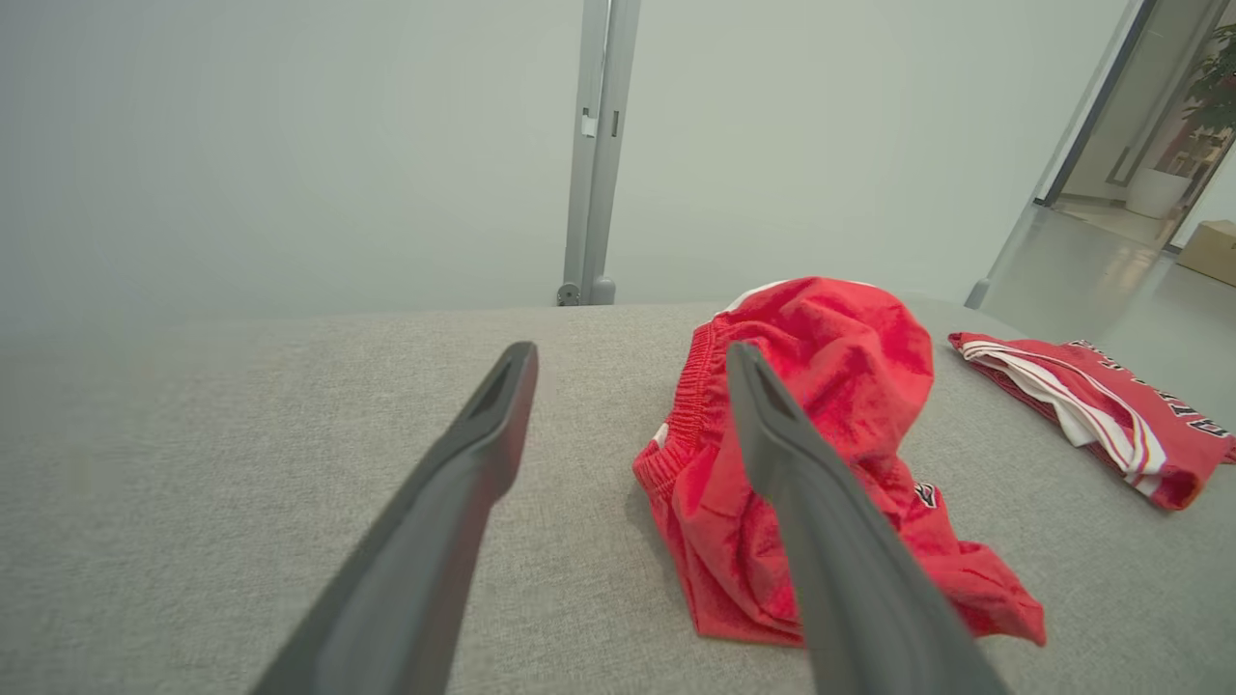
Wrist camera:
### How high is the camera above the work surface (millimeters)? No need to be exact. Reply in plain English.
The lens's height over the work surface is 201 mm.

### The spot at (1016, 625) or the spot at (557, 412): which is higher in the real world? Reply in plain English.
Of the spot at (1016, 625) and the spot at (557, 412), the spot at (1016, 625) is higher.

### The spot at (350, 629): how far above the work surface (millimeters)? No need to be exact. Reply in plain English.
Measured up from the work surface, the spot at (350, 629) is at 141 mm.

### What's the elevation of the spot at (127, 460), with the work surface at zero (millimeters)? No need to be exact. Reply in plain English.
The spot at (127, 460) is 0 mm above the work surface.

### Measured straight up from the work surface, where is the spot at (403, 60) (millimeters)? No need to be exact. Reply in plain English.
The spot at (403, 60) is 167 mm above the work surface.

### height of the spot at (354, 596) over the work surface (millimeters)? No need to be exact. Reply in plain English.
The spot at (354, 596) is 142 mm above the work surface.

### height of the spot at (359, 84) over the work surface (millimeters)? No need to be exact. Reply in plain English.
Measured up from the work surface, the spot at (359, 84) is at 136 mm.

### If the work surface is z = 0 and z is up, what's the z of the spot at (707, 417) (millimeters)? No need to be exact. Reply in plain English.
Relative to the work surface, the height of the spot at (707, 417) is 43 mm.

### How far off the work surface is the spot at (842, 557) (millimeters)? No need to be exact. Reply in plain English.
Relative to the work surface, the height of the spot at (842, 557) is 149 mm.

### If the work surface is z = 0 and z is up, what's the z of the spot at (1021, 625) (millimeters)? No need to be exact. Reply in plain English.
The spot at (1021, 625) is 33 mm above the work surface.

